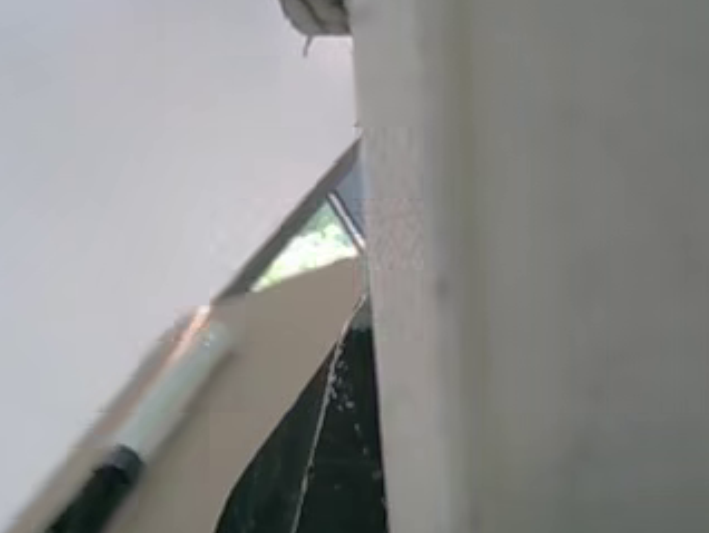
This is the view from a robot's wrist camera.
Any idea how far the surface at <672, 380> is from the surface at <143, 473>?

Estimated: 0.618 metres.

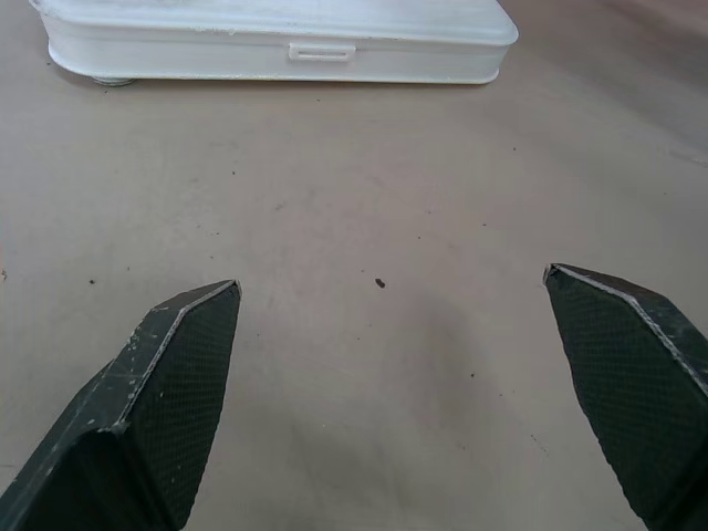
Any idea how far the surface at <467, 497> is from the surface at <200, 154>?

Estimated: 0.135 metres.

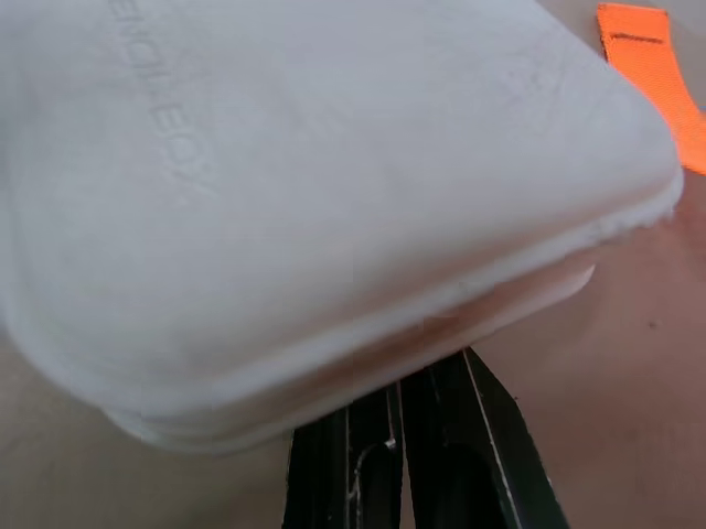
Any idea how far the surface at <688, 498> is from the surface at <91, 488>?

Estimated: 0.118 metres.

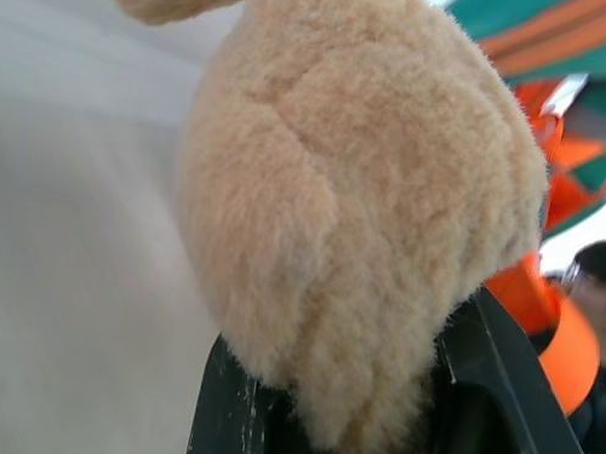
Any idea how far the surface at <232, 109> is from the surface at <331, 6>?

Estimated: 0.019 metres.

